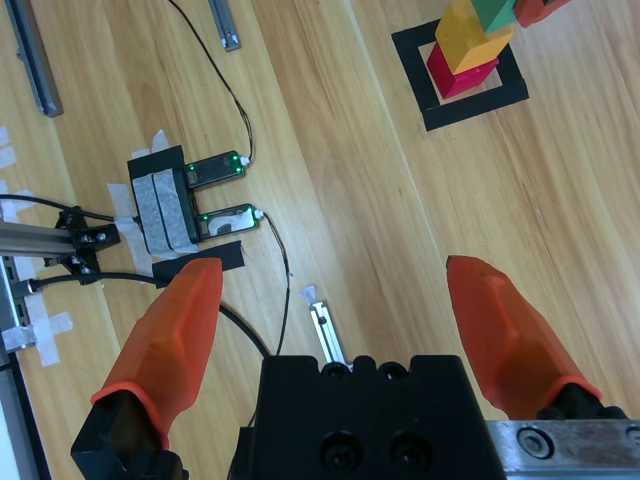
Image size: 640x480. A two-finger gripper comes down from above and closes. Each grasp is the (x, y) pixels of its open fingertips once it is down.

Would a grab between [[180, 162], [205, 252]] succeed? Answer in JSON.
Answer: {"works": true}

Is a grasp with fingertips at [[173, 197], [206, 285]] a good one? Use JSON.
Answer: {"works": false, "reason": "finger_hits_object"}

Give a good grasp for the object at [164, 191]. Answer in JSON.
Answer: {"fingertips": [[189, 157], [214, 247]]}

